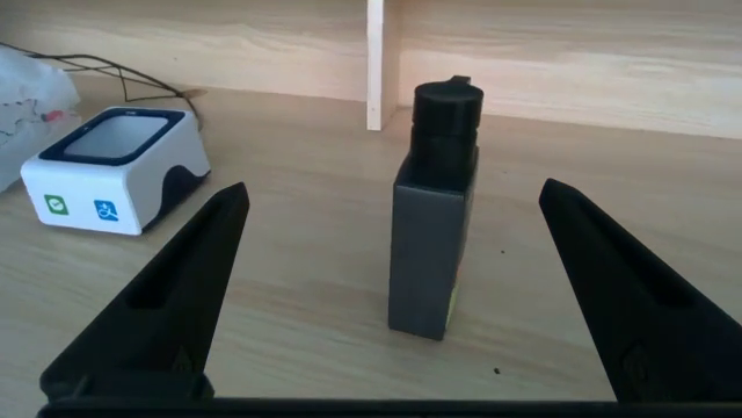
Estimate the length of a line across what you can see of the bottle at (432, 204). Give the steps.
Actual size ≈ 3.7 cm
Edge pixels: (393, 198), (470, 211)
Size in pixels = √((470 − 393)² + (211 − 198)²) = 78 px
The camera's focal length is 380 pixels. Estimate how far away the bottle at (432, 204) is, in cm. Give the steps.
Depth = focal length × actual size ÷ size in pixels = 380 × 3.7 ÷ 78 = 18.0 cm
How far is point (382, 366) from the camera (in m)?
0.24
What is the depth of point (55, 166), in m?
0.30
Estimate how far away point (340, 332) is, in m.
0.26
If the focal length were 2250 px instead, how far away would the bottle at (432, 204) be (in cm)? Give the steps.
Depth = focal length × actual size ÷ size in pixels = 2250 × 3.7 ÷ 78 = 106.7 cm
